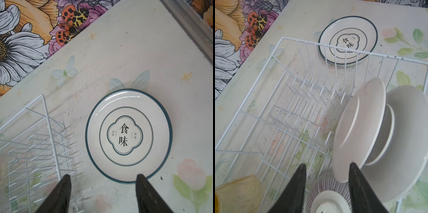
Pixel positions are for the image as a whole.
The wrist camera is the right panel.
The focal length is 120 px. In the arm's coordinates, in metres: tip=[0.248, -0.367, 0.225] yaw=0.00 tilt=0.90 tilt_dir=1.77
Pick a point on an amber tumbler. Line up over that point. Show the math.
Amber tumbler: pixel (232, 195)
Where the gripper would land: (341, 165)
Offset right in the picture ≈ -0.215 m
Offset up in the picture ≈ -0.050 m
Picture right, in the arm's axes = (cos(yaw), sin(yaw)) = (cos(0.00), sin(0.00)) = (1.000, 0.000)
Picture up, in the arm's axes = (-sin(yaw), cos(yaw)) = (0.000, 1.000)
Move = offset right × picture right + offset up × picture up = -0.215 × (1.000, 0.000) + (-0.050) × (0.000, 1.000) = (-0.215, -0.050) m
New position = tip + move = (0.248, -0.367) + (-0.215, -0.050) = (0.033, -0.417) m
Distance to move = √((-0.215)² + (-0.050)²) = 0.221 m
Lined up already (within 0.02 m)? 0.221 ≥ 0.02, so no
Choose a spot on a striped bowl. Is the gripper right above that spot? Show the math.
Striped bowl: pixel (328, 184)
Where the gripper would land: (341, 165)
Offset right in the picture ≈ -0.034 m
Offset up in the picture ≈ -0.032 m
Picture right, in the arm's axes = (cos(yaw), sin(yaw)) = (cos(0.00), sin(0.00)) = (1.000, 0.000)
Picture up, in the arm's axes = (-sin(yaw), cos(yaw)) = (0.000, 1.000)
Move = offset right × picture right + offset up × picture up = -0.034 × (1.000, 0.000) + (-0.032) × (0.000, 1.000) = (-0.034, -0.032) m
New position = tip + move = (0.248, -0.367) + (-0.034, -0.032) = (0.214, -0.399) m
Distance to move = √((-0.034)² + (-0.032)²) = 0.047 m
Lined up (within 0.02 m)? 0.047 ≥ 0.02, so no
